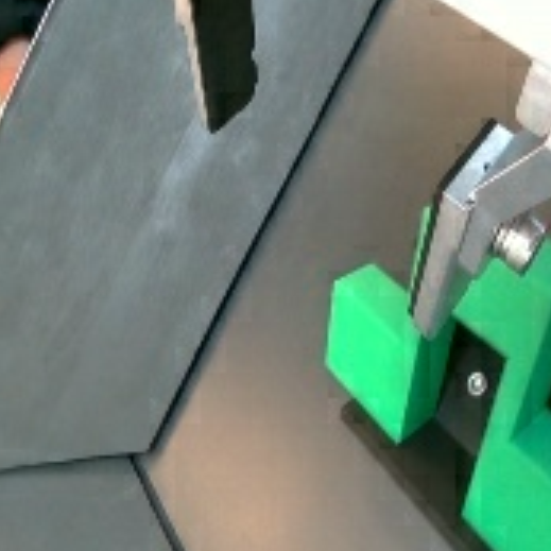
| closer to camera (the surface at x=539, y=97 vs the surface at x=304, y=457) | The surface at x=539, y=97 |
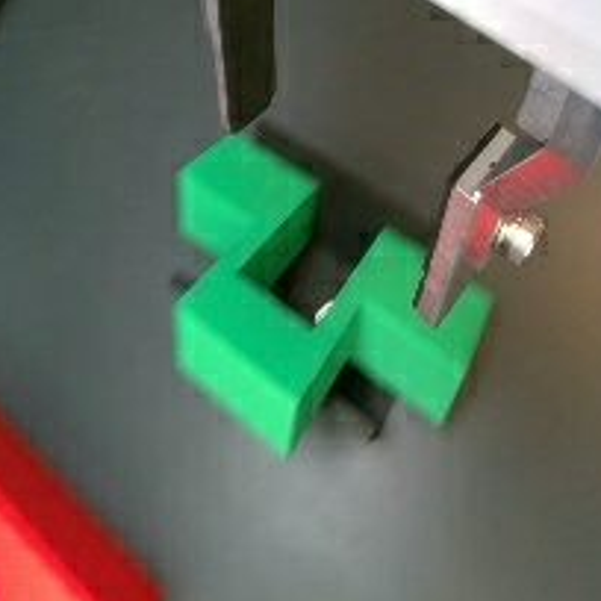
| closer to camera (the surface at x=372, y=30 vs the surface at x=201, y=316) | The surface at x=201, y=316 |
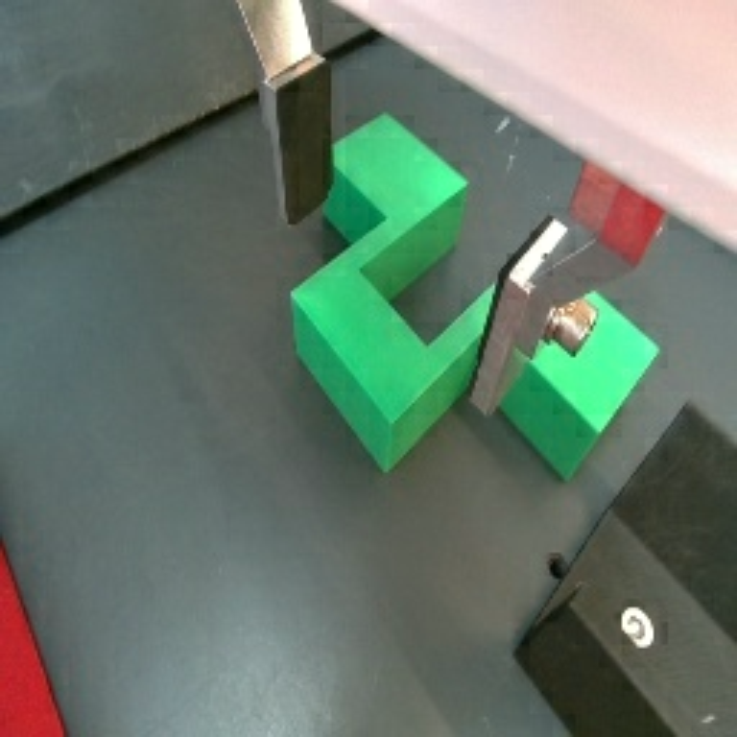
| closer to camera (the surface at x=608, y=251 vs the surface at x=292, y=64) | The surface at x=608, y=251 |
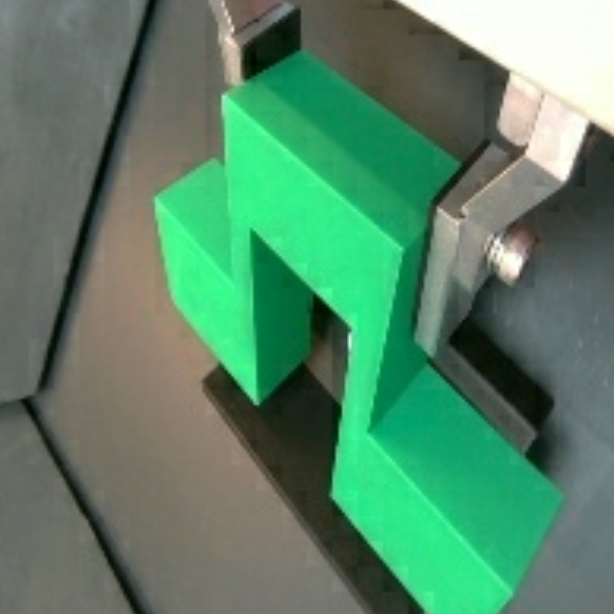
| closer to camera (the surface at x=42, y=207 vs the surface at x=568, y=530) | The surface at x=568, y=530 |
